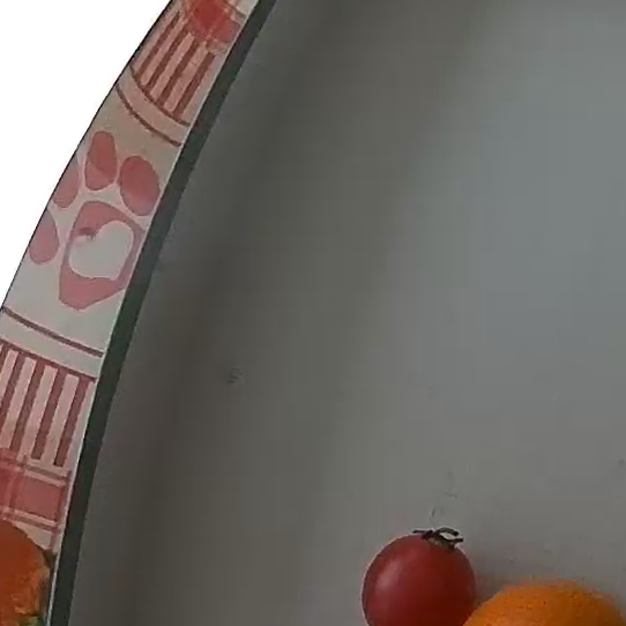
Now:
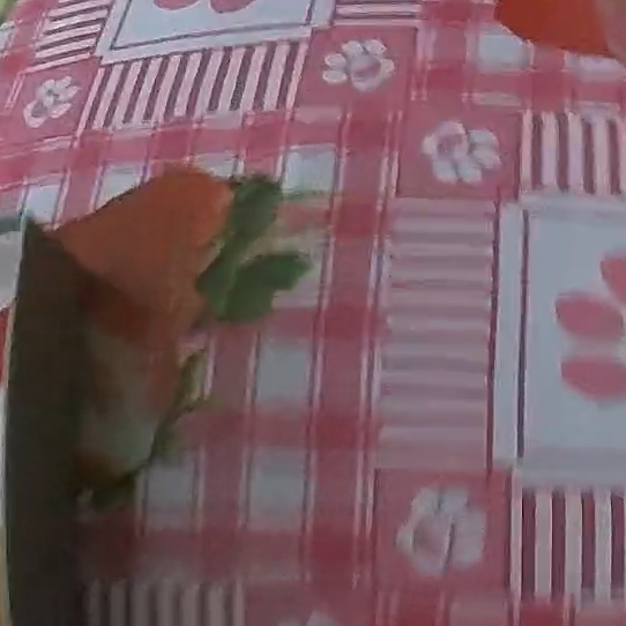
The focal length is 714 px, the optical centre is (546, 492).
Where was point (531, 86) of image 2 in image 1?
out of view
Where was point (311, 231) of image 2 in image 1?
out of view
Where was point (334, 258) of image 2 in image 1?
out of view
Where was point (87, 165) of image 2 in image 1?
out of view
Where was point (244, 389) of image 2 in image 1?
out of view
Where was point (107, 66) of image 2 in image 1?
out of view
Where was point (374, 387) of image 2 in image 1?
out of view
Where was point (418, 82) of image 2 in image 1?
out of view
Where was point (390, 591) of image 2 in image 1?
out of view
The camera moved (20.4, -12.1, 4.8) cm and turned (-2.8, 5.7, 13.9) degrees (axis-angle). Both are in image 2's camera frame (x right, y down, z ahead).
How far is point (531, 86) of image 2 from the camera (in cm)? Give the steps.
In image 1: out of view, so can't triangulate
Depth ≈ 17.2 cm
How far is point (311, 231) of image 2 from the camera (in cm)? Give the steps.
In image 1: out of view, so can't triangulate
Depth ≈ 16.1 cm
